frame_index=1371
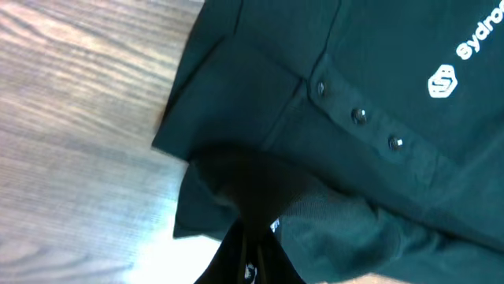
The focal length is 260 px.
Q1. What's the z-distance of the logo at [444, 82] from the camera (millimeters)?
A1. Approximately 189 millimetres

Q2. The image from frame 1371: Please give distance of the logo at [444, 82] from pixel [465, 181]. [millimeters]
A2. Approximately 92 millimetres

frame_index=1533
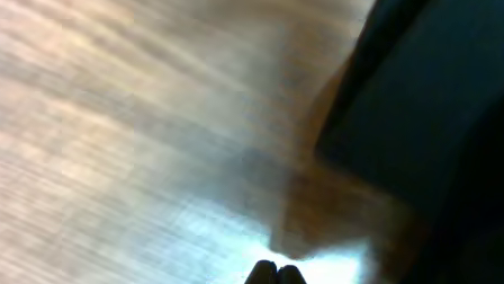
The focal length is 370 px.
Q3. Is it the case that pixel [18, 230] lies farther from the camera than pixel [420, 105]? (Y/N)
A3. Y

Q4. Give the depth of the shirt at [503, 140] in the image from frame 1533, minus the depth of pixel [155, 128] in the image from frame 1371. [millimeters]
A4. -93 millimetres

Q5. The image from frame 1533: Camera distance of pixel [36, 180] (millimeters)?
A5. Approximately 115 millimetres

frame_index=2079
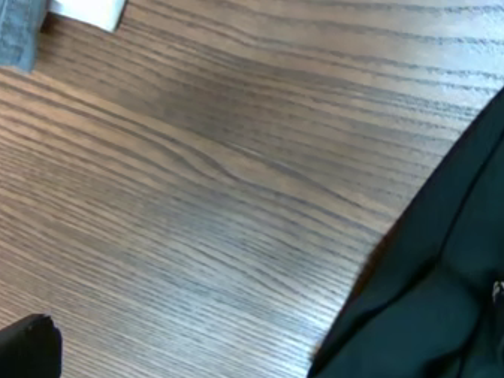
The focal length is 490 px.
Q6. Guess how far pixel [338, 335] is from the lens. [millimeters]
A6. Approximately 239 millimetres

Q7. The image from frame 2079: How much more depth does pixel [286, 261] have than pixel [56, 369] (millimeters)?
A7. Approximately 138 millimetres

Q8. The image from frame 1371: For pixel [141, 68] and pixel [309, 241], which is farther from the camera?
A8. Pixel [309, 241]

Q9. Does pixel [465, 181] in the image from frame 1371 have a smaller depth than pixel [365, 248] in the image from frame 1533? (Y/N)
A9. N

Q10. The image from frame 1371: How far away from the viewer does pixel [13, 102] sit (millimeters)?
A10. Approximately 158 millimetres

